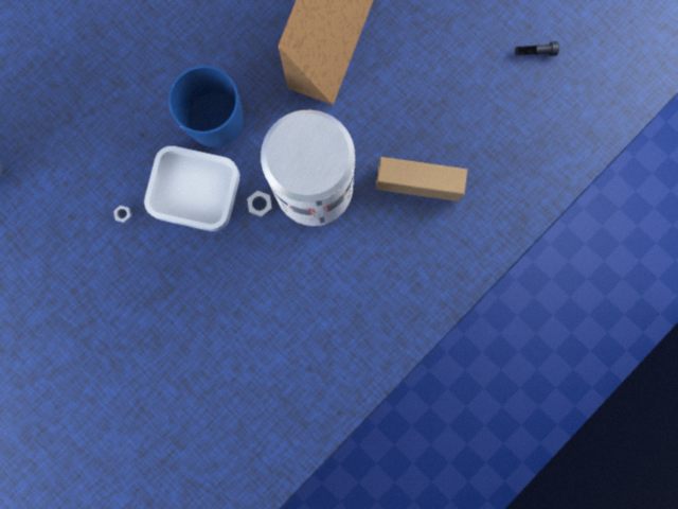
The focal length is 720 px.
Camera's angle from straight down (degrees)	6°
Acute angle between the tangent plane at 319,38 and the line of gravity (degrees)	24°
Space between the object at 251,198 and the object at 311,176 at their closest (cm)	0.5 centimetres
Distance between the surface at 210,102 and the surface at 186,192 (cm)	8.2 centimetres
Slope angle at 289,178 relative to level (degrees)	0°
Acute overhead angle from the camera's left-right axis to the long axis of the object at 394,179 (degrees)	8°
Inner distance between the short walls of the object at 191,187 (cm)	6.4 centimetres
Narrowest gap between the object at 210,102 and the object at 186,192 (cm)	0.8 centimetres
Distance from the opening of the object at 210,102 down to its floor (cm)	5.1 centimetres
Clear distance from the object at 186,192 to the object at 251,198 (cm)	1.2 centimetres
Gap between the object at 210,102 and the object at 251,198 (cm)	5.0 centimetres
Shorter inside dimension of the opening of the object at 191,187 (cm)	5.4 centimetres
